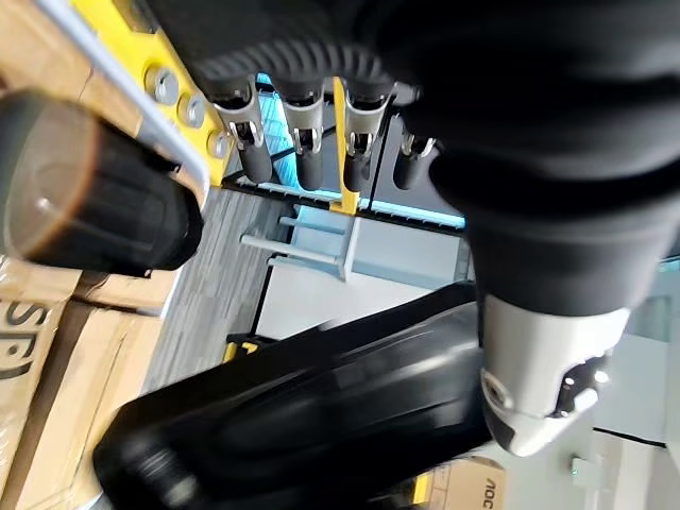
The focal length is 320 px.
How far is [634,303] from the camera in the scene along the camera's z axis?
6.8cm

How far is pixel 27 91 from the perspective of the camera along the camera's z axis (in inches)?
9.12

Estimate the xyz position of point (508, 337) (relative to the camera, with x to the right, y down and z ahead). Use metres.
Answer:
(0.044, 0.020, 0.089)

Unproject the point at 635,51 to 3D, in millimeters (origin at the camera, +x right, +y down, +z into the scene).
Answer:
(35, -26, 38)

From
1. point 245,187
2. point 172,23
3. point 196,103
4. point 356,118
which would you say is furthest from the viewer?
point 245,187

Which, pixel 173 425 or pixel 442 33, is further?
pixel 173 425

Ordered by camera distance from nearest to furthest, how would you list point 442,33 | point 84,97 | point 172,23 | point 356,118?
point 442,33
point 172,23
point 356,118
point 84,97

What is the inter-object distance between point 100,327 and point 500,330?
0.362m

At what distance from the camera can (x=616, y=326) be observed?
0.245ft

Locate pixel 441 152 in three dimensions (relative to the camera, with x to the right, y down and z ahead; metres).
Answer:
(0.019, -0.024, 0.068)

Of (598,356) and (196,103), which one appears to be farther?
(196,103)

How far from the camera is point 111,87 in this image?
0.997ft

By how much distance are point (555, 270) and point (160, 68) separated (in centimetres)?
86.5

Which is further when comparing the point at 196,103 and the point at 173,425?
the point at 196,103

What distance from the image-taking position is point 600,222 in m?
0.054

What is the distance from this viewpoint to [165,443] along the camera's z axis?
199mm

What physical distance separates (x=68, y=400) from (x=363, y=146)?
0.362 meters

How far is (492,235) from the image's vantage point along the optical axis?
0.216 feet

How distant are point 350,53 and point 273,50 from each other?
1.7 cm

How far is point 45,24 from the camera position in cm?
23.1

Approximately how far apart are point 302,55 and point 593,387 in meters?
0.127

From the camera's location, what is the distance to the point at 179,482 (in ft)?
0.687

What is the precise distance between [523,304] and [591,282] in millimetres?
15
